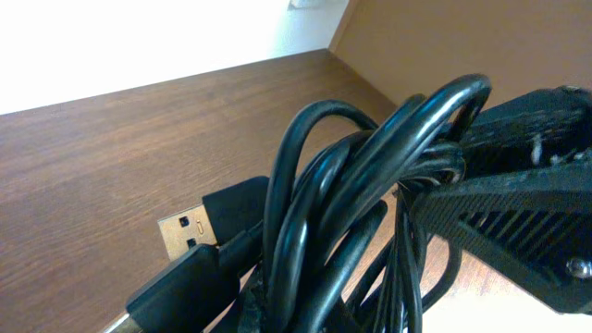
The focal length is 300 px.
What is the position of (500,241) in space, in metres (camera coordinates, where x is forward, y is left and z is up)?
(0.108, -0.074, -0.027)

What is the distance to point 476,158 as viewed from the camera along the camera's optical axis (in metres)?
0.132

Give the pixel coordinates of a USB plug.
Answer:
[190, 234]

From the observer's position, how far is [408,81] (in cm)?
79.5

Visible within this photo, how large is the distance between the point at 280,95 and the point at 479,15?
0.468m

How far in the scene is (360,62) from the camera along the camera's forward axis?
868 millimetres

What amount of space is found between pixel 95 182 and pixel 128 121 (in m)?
0.125

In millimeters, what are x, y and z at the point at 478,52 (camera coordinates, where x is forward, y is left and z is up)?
(671, -411, 259)

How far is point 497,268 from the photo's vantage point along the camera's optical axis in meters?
0.112

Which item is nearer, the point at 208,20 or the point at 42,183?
the point at 42,183

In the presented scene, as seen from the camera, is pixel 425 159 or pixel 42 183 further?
pixel 42 183

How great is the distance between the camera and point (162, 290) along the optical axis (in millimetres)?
72

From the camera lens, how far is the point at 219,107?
583mm

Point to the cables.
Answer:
[370,166]

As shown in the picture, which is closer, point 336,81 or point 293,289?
point 293,289

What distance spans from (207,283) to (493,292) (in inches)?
23.81

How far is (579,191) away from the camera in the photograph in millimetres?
90

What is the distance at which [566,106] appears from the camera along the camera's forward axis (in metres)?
0.123
